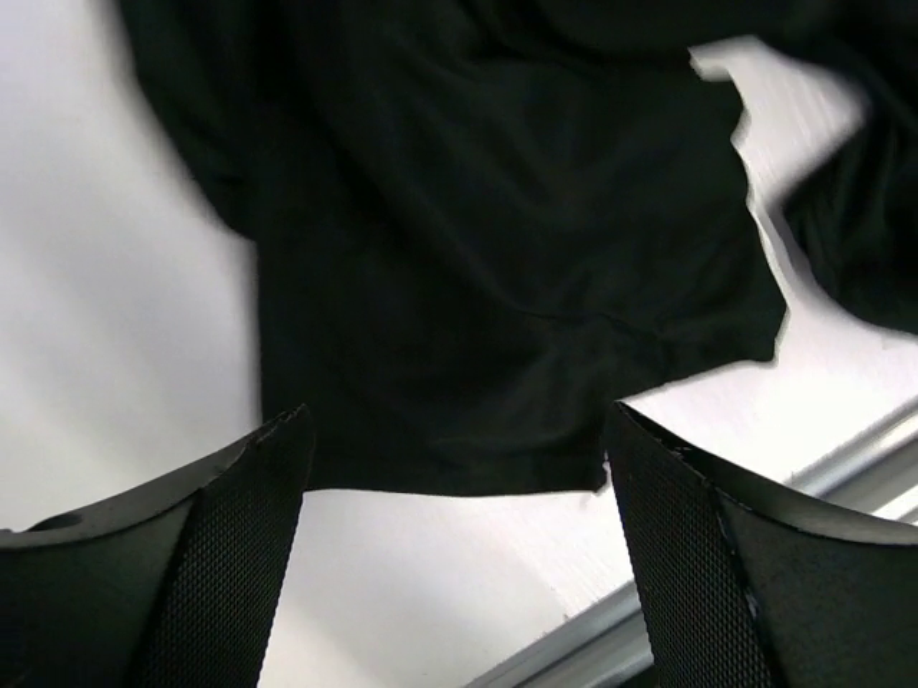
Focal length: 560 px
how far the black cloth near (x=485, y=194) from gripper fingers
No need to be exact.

0.09 meters

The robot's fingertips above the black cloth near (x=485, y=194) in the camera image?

no

